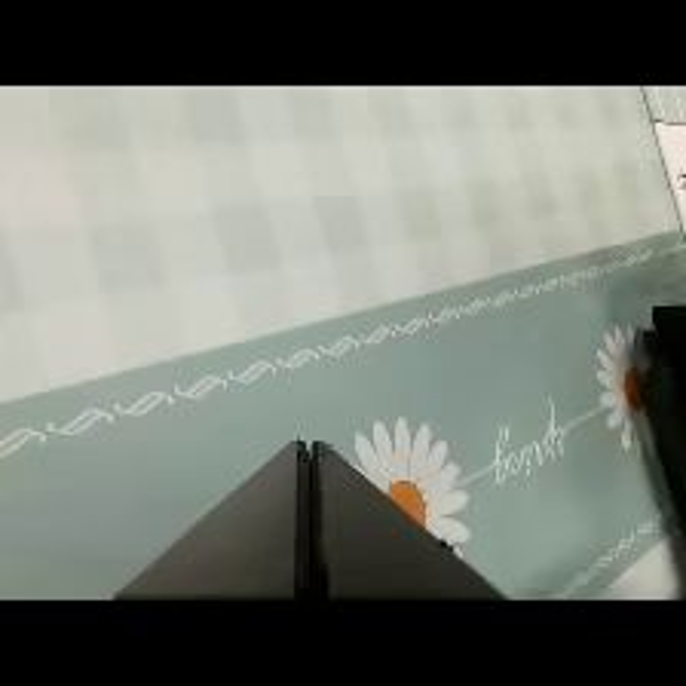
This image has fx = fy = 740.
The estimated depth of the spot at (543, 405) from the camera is 0.572 metres.
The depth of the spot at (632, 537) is 0.617 metres.
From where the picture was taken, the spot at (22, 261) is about 0.349 metres away.
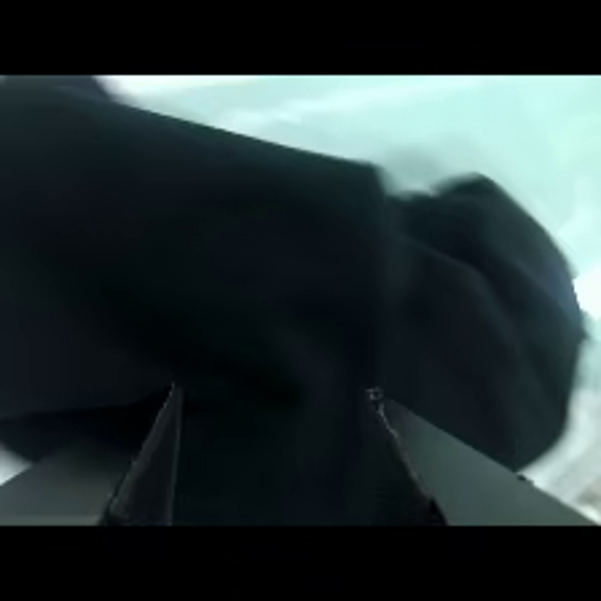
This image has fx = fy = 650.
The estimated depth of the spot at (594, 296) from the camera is 0.500 metres.
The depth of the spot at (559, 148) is 0.460 metres.
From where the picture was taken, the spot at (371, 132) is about 0.351 metres away.
